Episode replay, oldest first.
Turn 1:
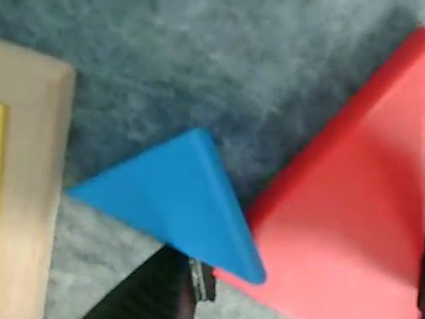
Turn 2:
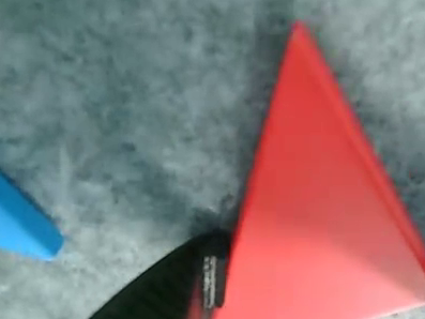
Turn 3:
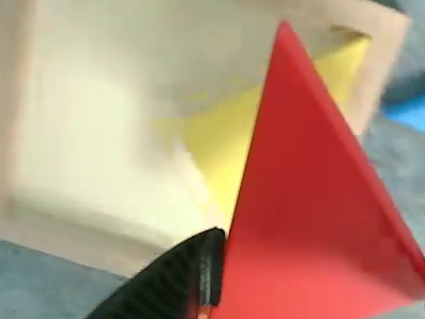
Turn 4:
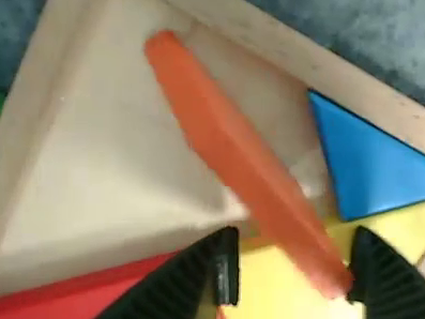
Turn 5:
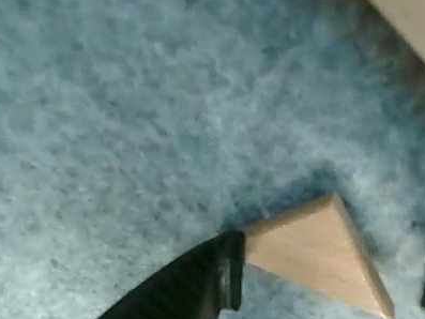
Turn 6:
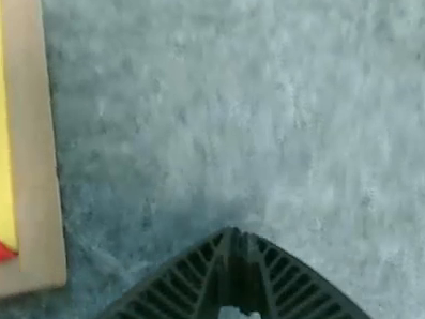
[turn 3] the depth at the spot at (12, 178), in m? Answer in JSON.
{"answer_m": 0.183}
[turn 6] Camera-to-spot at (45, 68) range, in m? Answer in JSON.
{"answer_m": 0.166}
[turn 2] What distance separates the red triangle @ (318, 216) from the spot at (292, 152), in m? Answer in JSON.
{"answer_m": 0.016}
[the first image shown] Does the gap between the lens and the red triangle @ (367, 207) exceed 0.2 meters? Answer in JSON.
{"answer": false}
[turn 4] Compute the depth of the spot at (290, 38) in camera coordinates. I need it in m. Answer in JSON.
{"answer_m": 0.110}
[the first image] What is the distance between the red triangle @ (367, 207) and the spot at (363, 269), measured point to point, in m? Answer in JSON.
{"answer_m": 0.016}
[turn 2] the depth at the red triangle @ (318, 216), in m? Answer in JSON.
{"answer_m": 0.098}
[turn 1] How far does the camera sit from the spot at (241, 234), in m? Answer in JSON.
{"answer_m": 0.104}
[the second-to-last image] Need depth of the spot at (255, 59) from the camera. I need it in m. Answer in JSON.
{"answer_m": 0.099}
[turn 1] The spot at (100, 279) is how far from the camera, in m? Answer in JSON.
{"answer_m": 0.130}
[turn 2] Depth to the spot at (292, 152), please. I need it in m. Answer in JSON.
{"answer_m": 0.091}
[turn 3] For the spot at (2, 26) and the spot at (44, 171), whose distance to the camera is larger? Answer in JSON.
{"answer": "spot at (44, 171)"}
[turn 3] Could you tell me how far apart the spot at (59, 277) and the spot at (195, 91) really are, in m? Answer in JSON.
{"answer_m": 0.097}
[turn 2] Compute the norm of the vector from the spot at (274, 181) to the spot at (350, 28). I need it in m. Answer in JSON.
{"answer_m": 0.033}
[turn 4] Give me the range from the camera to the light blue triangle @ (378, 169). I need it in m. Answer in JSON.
{"answer_m": 0.116}
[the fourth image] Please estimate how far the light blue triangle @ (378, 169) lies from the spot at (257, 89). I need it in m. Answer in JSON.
{"answer_m": 0.036}
